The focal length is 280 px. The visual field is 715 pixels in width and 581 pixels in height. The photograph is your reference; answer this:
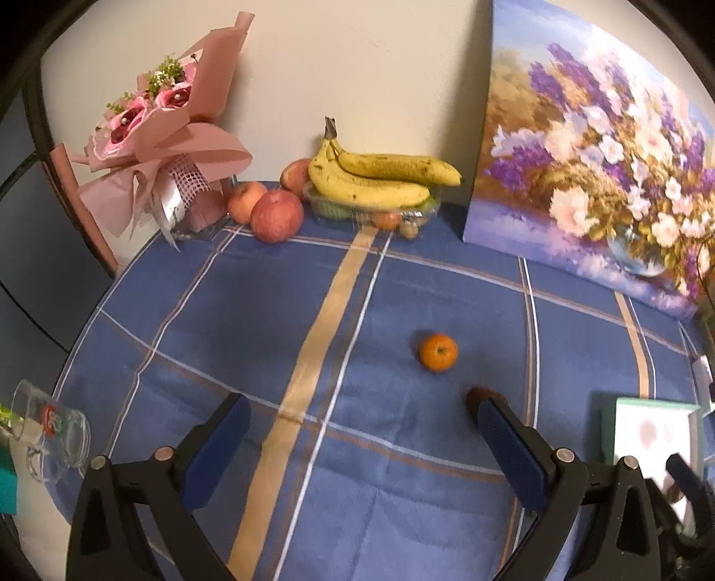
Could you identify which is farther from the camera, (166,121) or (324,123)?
(324,123)

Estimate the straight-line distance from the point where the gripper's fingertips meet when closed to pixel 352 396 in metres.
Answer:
0.116

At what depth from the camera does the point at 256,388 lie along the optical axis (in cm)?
24.2

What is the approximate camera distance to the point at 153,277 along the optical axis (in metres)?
0.334

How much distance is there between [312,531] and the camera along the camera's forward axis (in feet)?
0.553

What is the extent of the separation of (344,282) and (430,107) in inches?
11.06

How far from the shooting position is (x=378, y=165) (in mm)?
329

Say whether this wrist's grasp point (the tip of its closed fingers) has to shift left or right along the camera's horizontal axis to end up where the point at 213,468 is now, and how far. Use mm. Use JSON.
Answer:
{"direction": "left", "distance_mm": 48}

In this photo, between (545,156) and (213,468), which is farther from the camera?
(545,156)

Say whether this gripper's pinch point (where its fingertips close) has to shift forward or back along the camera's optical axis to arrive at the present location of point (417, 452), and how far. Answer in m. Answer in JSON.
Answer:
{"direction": "forward", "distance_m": 0.078}

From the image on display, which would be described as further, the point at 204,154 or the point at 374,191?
the point at 374,191

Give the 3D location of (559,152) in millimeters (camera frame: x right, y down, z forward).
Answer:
(246, -202, 230)

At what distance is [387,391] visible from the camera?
24.1cm

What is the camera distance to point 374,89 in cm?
29.3

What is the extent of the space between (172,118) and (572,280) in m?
0.558

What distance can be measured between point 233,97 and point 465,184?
1.406 ft

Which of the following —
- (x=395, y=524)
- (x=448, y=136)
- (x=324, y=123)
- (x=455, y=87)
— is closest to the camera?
(x=395, y=524)

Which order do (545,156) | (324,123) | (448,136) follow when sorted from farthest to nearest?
(324,123) > (448,136) > (545,156)

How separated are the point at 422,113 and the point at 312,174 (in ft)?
0.603

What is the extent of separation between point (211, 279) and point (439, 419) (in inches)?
12.65

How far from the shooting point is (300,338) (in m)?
0.273

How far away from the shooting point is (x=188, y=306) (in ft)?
0.986

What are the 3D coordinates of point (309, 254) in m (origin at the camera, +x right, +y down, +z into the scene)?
(-0.068, -0.078, 0.345)

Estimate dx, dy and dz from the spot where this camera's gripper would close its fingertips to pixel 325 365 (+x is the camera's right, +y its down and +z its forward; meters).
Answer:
(-0.034, 0.014, 0.125)

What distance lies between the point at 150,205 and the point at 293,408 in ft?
1.108

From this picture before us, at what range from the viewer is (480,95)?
26.2cm

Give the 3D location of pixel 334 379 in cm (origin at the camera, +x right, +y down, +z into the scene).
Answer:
(-2.5, 6.0, 24.8)
